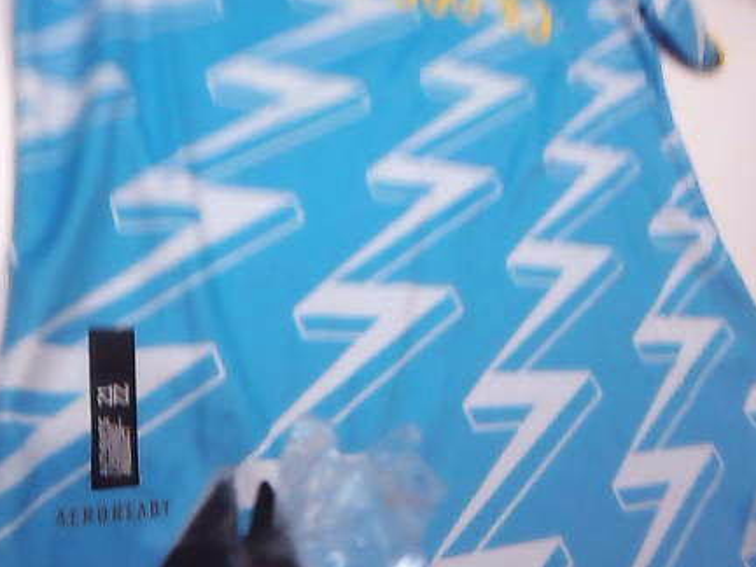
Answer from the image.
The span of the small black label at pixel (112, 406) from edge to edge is 1.6 cm.
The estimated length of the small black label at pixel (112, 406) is 5.3 cm.
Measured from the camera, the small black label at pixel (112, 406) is 27.5 cm away.
